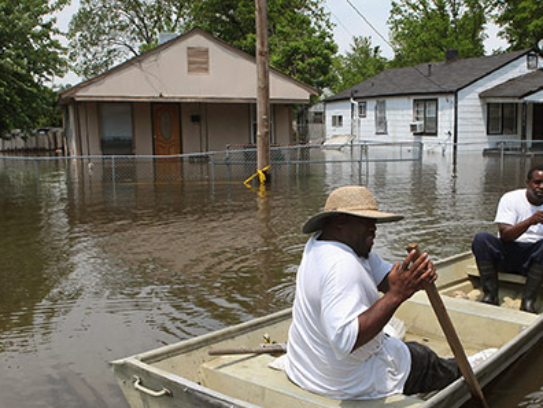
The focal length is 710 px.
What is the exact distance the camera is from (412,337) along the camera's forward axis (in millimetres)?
6283

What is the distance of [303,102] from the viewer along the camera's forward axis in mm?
27950

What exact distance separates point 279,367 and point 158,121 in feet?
82.5

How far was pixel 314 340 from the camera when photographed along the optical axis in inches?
159

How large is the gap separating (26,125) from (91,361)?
2608cm

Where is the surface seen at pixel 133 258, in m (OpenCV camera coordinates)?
(-1.95, 0.79, 10.42)

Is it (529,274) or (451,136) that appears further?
(451,136)

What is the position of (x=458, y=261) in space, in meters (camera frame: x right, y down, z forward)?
(2.13, 0.65, 7.94)

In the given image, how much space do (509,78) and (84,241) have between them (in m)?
27.9

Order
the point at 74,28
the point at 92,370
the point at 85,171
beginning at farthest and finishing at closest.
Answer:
the point at 74,28 → the point at 85,171 → the point at 92,370

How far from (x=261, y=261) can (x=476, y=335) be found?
178 inches

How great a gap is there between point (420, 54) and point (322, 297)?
171 feet

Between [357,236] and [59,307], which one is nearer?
[357,236]

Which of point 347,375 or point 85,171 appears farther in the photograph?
point 85,171

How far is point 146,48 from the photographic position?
5443 centimetres

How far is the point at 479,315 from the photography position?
601cm

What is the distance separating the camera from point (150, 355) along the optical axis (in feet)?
14.9

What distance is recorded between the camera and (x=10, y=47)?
28928 millimetres

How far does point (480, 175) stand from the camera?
897 inches

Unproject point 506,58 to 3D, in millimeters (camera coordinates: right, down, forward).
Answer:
(11442, -7086, 34225)

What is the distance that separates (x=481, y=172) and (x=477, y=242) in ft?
57.4

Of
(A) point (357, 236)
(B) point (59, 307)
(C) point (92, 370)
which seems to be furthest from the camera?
(B) point (59, 307)

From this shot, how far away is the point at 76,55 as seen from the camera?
54.9m
